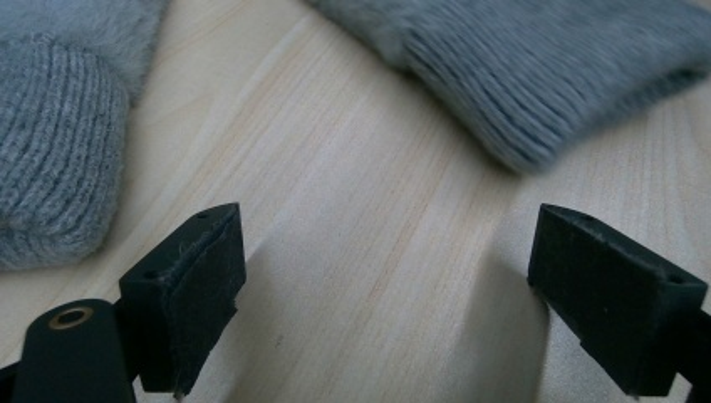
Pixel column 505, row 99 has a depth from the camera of 11 centimeters.
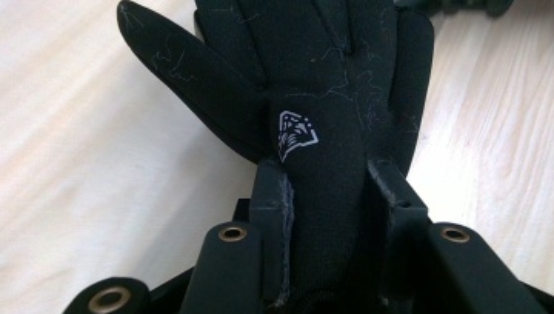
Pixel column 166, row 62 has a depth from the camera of 11 centimeters.
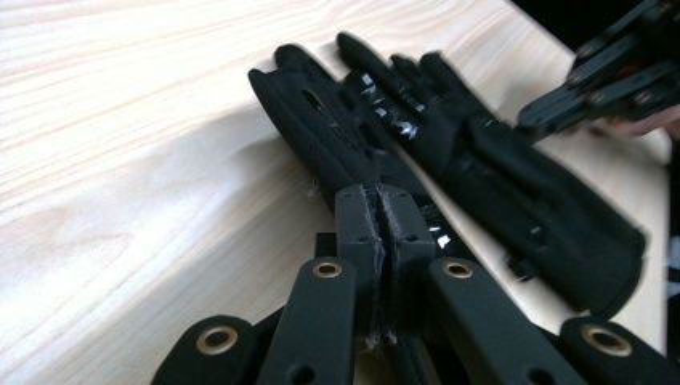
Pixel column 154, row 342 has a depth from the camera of 11 centimeters.
